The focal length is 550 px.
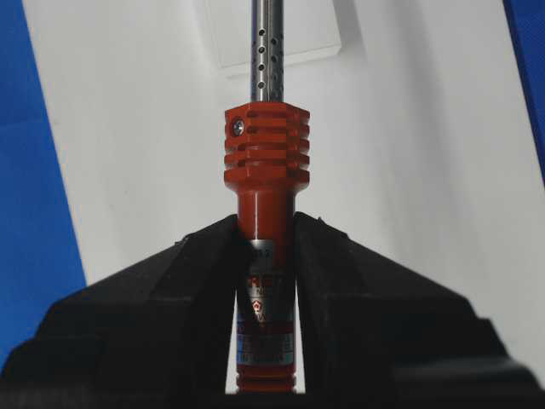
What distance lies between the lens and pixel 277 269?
0.147 metres

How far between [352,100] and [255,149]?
0.124 metres

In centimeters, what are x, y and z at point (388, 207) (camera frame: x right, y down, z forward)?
(5.6, -0.2, 25.9)

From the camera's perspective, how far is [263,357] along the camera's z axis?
144 mm

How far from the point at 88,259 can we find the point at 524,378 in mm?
223

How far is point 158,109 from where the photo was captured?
258mm

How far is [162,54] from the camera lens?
25.9 centimetres

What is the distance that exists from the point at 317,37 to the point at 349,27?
0.026 metres

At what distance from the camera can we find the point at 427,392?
66 mm

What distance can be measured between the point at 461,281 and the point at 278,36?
0.157 metres

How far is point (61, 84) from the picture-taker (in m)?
0.258

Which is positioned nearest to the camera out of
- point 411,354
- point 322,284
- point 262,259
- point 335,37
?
point 411,354

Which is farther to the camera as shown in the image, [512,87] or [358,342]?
[512,87]

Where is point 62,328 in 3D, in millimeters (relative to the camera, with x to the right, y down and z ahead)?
(-29, 16, 77)

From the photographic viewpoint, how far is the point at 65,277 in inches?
10.35

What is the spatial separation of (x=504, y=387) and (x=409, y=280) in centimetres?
2.9

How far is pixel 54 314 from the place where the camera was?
0.261 feet

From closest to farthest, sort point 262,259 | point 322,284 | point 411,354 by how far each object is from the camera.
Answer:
point 411,354
point 322,284
point 262,259

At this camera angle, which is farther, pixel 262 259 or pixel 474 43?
pixel 474 43

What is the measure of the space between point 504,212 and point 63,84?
0.215 m

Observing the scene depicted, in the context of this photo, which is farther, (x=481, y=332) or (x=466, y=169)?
(x=466, y=169)

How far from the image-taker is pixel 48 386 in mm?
66

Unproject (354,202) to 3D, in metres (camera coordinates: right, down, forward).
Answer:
(0.040, -0.005, 0.259)
